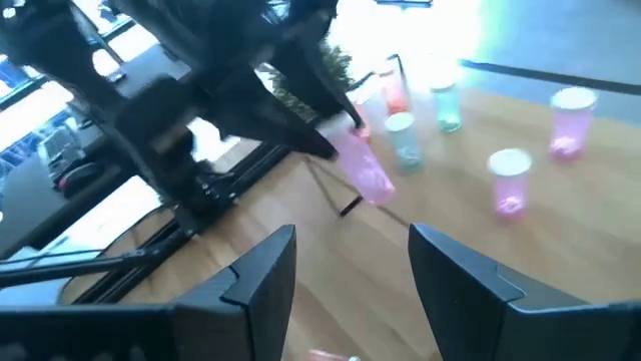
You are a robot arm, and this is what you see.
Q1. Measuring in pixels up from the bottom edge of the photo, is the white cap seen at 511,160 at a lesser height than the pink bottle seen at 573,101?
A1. Yes.

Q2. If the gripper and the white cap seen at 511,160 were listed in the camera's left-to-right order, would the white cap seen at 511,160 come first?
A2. No.

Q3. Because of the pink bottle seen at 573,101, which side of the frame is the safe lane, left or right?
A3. Left.

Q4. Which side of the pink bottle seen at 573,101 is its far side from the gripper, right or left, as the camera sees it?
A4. Right.

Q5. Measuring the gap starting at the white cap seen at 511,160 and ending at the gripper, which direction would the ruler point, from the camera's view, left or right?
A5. Left.

